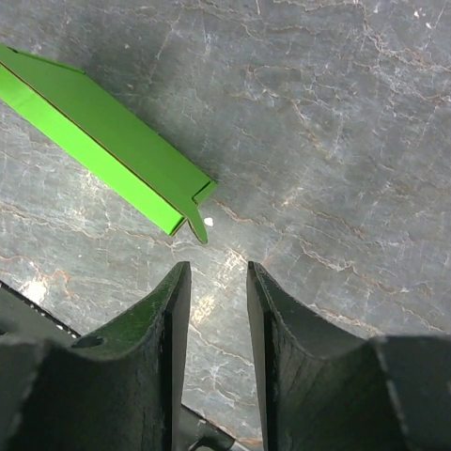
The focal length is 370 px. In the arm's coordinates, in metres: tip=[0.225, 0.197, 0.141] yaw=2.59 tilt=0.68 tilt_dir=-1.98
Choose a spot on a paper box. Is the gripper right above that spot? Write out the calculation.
Paper box: pixel (98, 132)
Going straight down, the gripper lands at: (238, 213)
Offset right in the picture ≈ -0.066 m
Offset up in the picture ≈ 0.058 m
Picture right, in the arm's axes = (cos(yaw), sin(yaw)) = (cos(2.59), sin(2.59)) = (-0.852, 0.524)
Picture up, in the arm's axes = (-sin(yaw), cos(yaw)) = (-0.524, -0.852)
Move = offset right * picture right + offset up * picture up = -0.066 * (-0.852, 0.524) + 0.058 * (-0.524, -0.852) = (0.026, -0.084) m
New position = tip + move = (0.225, 0.197) + (0.026, -0.084) = (0.251, 0.113) m
Length of the move = sqrt(0.026^2 + (-0.084)^2) = 0.088 m
Lined up (within 0.02 m)? 0.088 >= 0.02, so no
